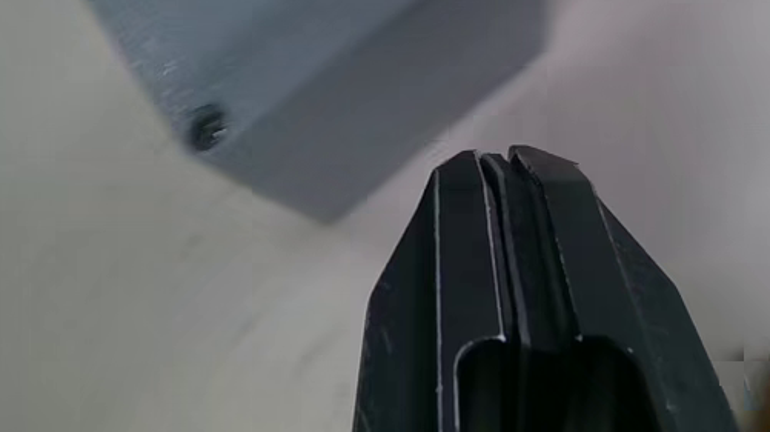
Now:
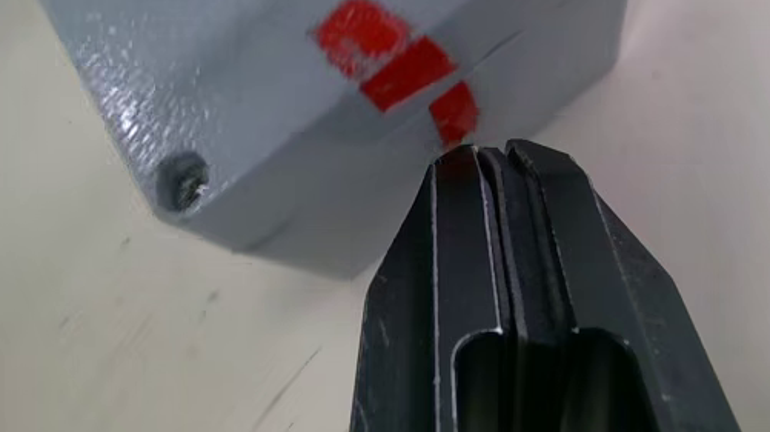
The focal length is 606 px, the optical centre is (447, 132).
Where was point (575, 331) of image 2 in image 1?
on the gripper
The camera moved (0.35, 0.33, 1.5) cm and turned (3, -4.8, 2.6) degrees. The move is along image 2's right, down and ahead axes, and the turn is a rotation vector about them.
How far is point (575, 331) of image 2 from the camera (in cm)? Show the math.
In image 1: it moves with the camera, so can't triangulate
Estimated depth ~ 5.8 cm
